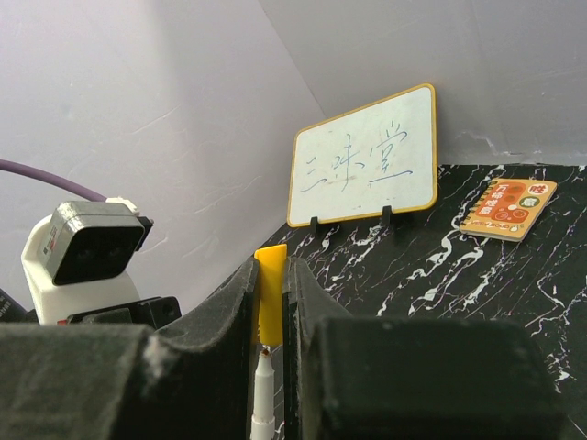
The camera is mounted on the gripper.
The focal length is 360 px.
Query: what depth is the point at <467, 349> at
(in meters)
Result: 0.032 m.
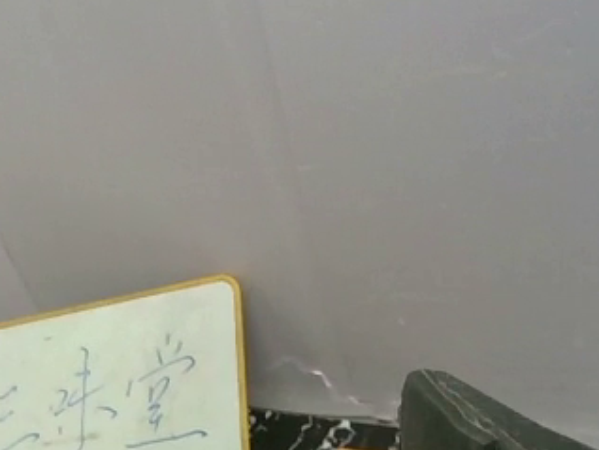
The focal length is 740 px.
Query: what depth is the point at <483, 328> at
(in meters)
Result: 0.587 m.
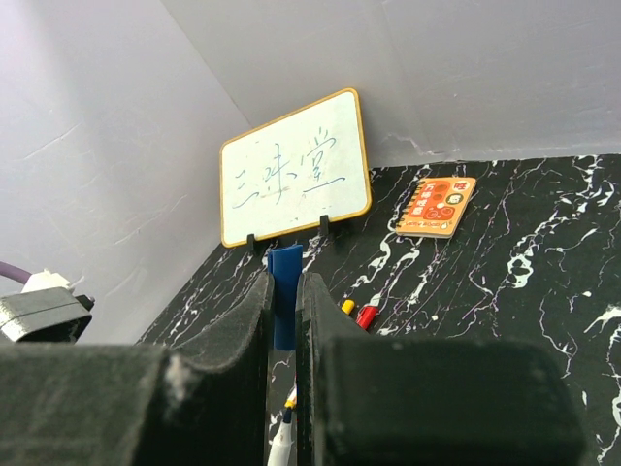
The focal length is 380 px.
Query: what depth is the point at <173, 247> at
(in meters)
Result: 0.748 m.
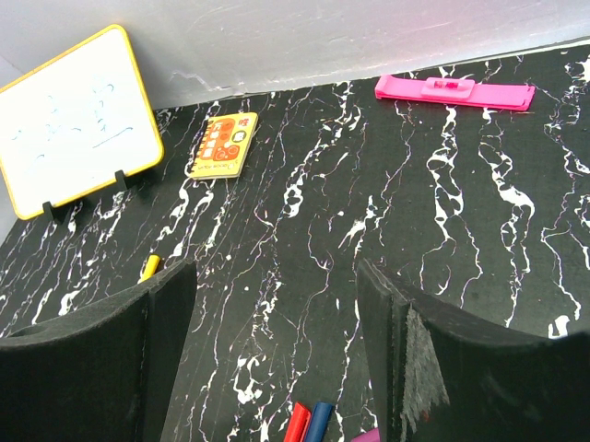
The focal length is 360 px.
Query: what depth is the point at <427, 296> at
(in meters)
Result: 0.100 m.
